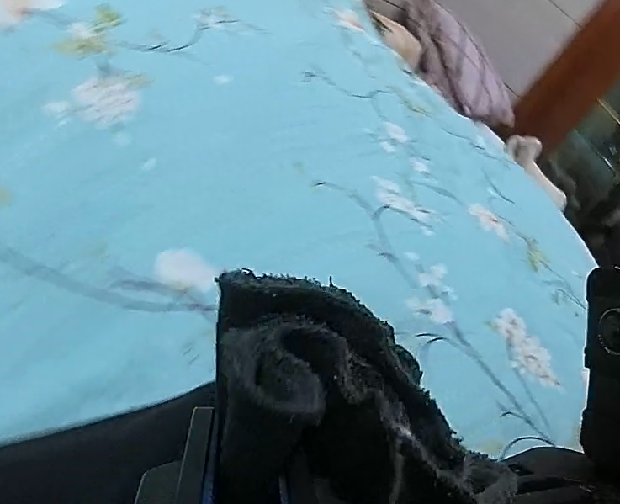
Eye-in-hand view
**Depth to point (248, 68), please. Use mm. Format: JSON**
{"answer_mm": 443}

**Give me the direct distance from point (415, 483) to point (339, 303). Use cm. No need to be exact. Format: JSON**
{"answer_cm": 4}

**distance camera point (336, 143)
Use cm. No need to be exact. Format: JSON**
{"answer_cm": 44}

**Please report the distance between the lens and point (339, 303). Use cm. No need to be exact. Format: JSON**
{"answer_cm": 11}

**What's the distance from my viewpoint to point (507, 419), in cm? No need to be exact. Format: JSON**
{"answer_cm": 32}

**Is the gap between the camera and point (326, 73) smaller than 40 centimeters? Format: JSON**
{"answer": false}

